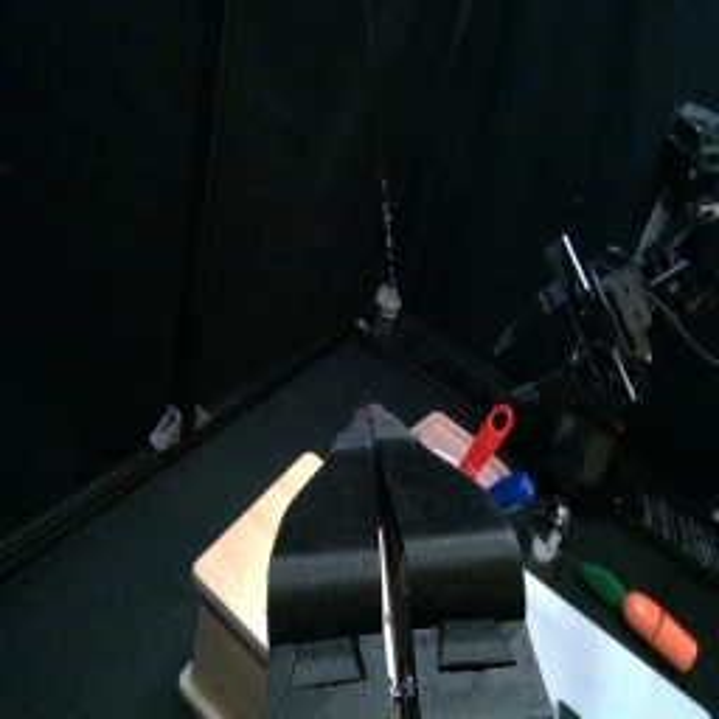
Point 661,616 is at a depth of 489mm.
The segment joining point 29,133 and point 661,616 has a length of 680mm.
From the look of it, point 462,388 is 774mm from the camera.
For point 139,388 versus point 442,254, closer to the camera is point 139,388.
Comparing point 271,113 and point 459,167, the more distant object is point 459,167.
The distance from the camera to point 29,133 is 278mm.
The segment joining point 459,167 and point 139,388 has a length of 679mm.
